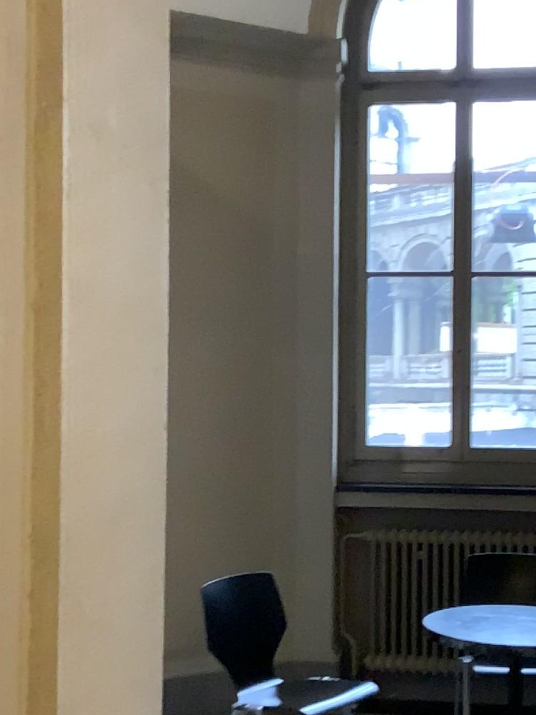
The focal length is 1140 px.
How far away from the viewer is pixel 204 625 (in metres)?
4.38

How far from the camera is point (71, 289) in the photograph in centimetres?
223

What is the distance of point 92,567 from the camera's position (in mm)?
2350

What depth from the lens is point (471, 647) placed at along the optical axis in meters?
3.76

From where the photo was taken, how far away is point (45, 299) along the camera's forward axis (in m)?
2.16

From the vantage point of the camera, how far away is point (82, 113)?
2279 mm

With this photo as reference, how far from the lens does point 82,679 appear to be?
230cm

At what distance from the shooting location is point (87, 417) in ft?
7.60

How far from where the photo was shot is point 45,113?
2166 mm
